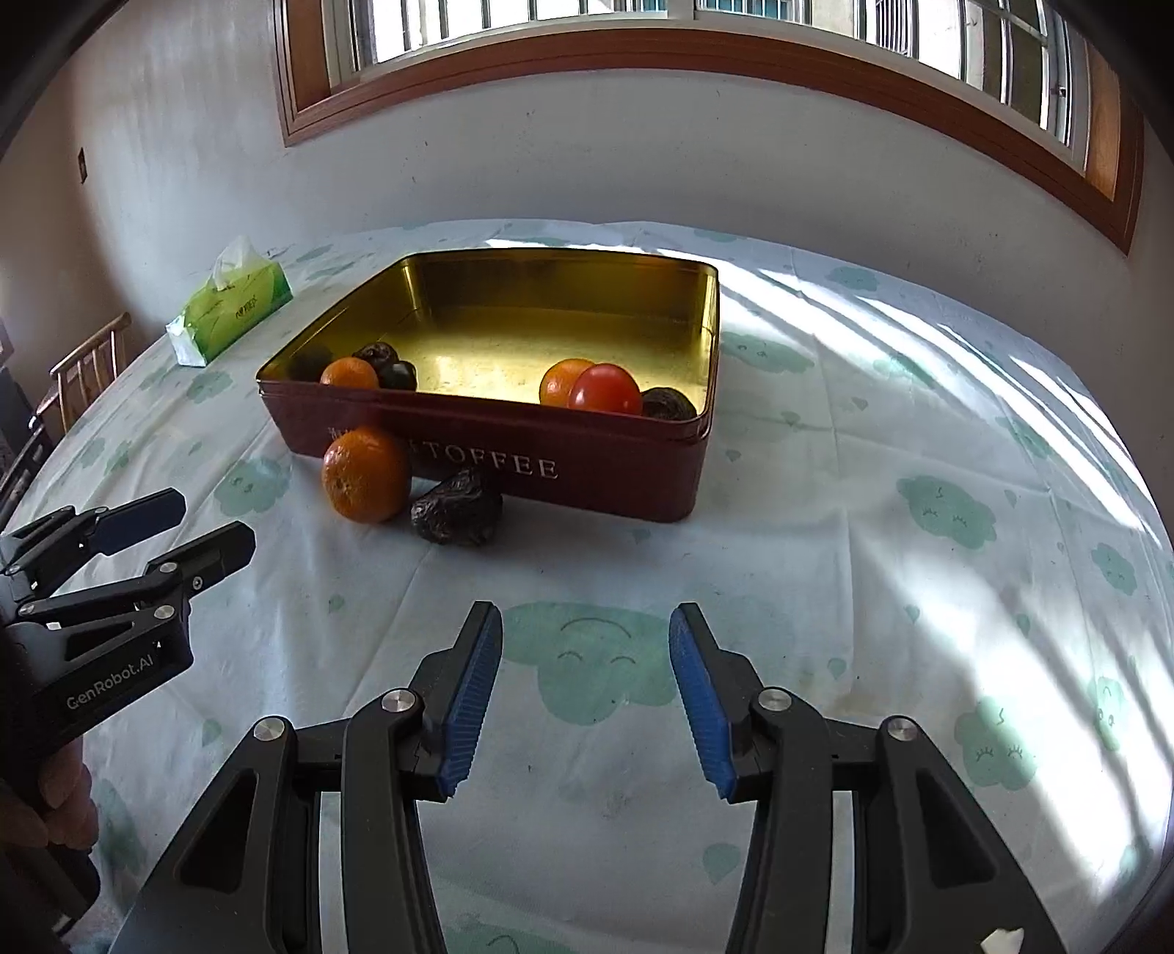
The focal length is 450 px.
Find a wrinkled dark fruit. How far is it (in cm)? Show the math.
Pixel: (462, 508)
Edges: (437, 484), (481, 545)
Apparent size = √((481 − 437)² + (545 − 484)²) = 75 px
Real size ≈ 2.9 cm
Depth = focal length × real size ÷ apparent size = 450 × 2.9 ÷ 75 = 17.4 cm
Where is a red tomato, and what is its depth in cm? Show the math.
Pixel: (605, 385)
Edges: (573, 384), (640, 391)
Apparent size = √((640 − 573)² + (391 − 384)²) = 67 px
Real size ≈ 2.6 cm
Depth = focal length × real size ÷ apparent size = 450 × 2.6 ÷ 67 = 17.5 cm
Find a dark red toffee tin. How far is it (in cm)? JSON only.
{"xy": [483, 323], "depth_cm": 30.4}
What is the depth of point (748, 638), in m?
0.15
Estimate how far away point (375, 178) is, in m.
0.61
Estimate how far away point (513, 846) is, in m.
0.10
